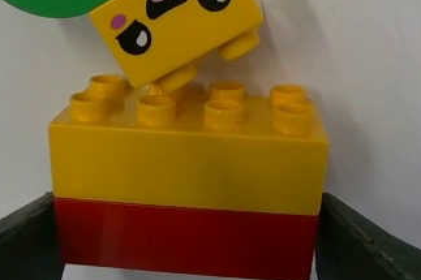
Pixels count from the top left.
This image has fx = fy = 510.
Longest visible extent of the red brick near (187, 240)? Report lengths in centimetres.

~6.3cm

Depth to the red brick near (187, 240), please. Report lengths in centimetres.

~12.5cm

